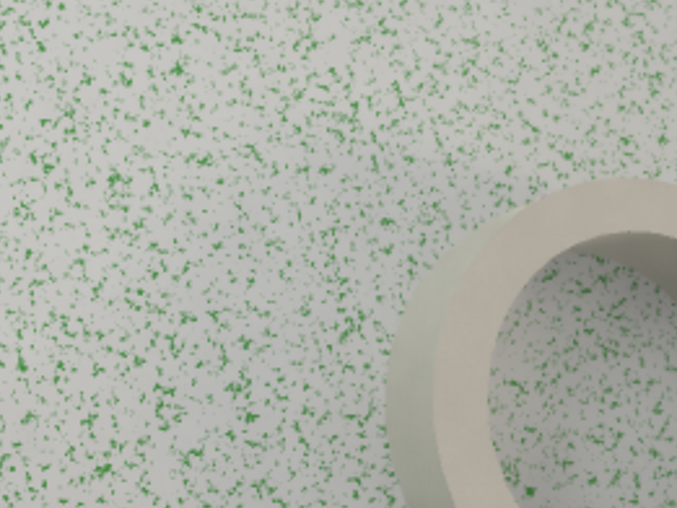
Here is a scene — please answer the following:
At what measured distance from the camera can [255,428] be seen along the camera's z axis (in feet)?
0.67

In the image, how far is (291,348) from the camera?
0.21m

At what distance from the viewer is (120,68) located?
0.21 metres

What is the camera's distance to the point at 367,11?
0.23 meters

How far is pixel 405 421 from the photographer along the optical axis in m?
0.20

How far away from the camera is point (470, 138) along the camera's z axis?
9.33 inches

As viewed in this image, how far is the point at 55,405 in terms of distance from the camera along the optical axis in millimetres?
190
